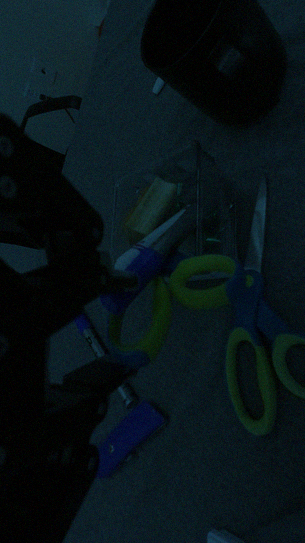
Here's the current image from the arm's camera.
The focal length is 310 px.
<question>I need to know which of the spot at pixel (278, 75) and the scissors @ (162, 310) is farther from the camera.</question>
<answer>the spot at pixel (278, 75)</answer>
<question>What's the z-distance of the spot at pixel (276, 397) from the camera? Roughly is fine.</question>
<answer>24 cm</answer>
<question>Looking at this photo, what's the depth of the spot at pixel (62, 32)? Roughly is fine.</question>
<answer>164 cm</answer>
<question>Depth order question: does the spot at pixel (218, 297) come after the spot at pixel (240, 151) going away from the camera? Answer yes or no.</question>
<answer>no</answer>
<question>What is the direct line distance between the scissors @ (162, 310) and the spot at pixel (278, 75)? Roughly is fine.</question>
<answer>22 cm</answer>
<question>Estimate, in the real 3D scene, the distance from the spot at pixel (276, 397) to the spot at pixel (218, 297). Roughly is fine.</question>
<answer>12 cm</answer>
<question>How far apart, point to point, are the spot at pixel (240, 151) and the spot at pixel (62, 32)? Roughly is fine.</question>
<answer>185 cm</answer>
